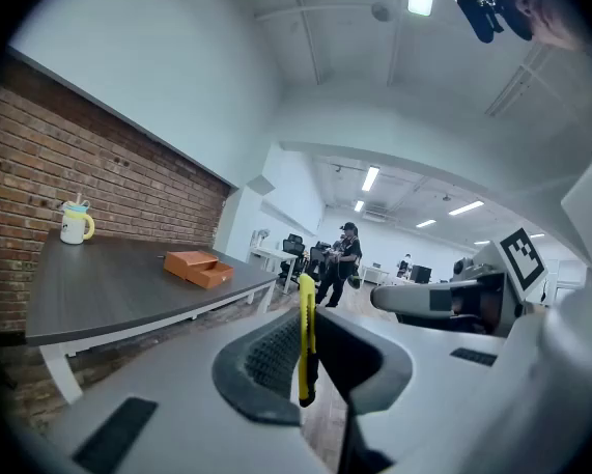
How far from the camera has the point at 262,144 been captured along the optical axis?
5.347 ft

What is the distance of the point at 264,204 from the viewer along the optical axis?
249.3 cm

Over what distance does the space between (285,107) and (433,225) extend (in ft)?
20.048

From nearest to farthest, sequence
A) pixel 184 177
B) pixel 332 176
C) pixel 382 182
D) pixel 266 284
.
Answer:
pixel 266 284
pixel 184 177
pixel 382 182
pixel 332 176

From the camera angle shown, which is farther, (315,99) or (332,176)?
(332,176)

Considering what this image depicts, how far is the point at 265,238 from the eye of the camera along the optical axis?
2.637 meters

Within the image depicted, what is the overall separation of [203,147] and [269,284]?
1.199 meters

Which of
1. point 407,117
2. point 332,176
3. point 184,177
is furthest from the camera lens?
point 332,176

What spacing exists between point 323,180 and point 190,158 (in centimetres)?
417.9

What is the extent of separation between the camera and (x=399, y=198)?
13.935ft

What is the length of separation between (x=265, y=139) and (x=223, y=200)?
859 millimetres

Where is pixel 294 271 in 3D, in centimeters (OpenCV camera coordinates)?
(-2.5, 72.7, 327.2)

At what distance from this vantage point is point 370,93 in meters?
1.441

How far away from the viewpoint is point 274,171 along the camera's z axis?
1.811 m

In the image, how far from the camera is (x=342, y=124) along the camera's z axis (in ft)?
4.939

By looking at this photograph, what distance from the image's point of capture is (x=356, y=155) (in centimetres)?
155.7

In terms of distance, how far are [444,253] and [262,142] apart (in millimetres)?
6653

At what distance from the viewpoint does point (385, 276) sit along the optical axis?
5.324 m

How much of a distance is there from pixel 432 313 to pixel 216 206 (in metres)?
1.804

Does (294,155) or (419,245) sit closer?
(294,155)

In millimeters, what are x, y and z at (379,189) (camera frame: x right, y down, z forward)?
(2460, -1406, 4121)

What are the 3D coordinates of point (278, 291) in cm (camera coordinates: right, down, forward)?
(-33.7, 103.9, 286.7)

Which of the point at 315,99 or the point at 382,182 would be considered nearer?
the point at 315,99
